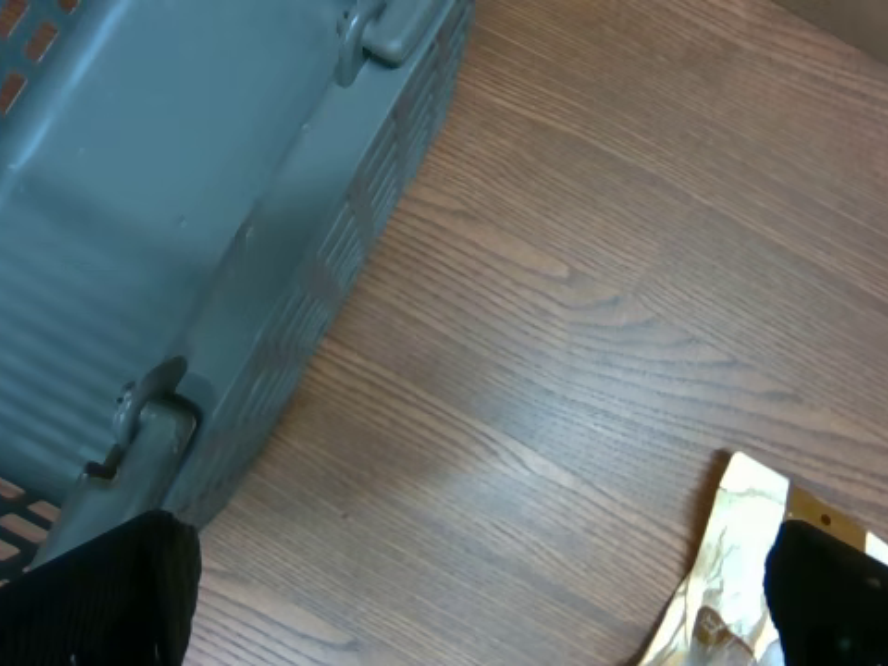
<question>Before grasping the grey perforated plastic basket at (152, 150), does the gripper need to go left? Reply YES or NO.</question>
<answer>YES</answer>
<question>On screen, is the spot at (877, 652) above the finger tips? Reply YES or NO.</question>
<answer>NO</answer>
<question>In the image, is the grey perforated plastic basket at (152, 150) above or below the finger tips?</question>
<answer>above</answer>
